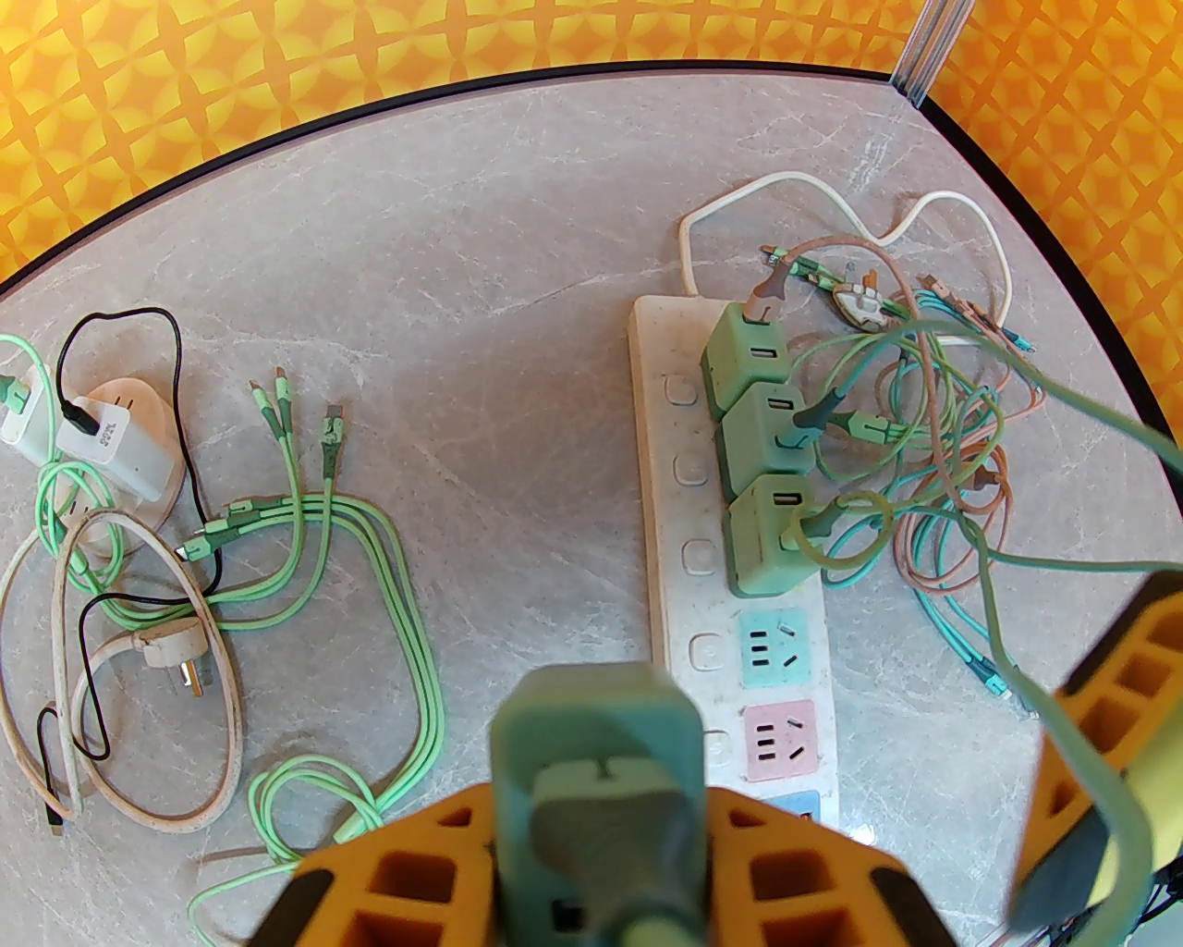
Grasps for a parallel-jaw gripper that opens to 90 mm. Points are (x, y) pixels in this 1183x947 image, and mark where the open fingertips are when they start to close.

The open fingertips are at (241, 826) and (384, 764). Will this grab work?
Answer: Yes

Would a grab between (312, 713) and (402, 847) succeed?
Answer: Yes

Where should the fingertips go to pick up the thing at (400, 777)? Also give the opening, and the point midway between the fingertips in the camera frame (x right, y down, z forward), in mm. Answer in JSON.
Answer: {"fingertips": [[260, 750], [300, 819]], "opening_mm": 38, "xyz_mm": [-142, 134, 236]}

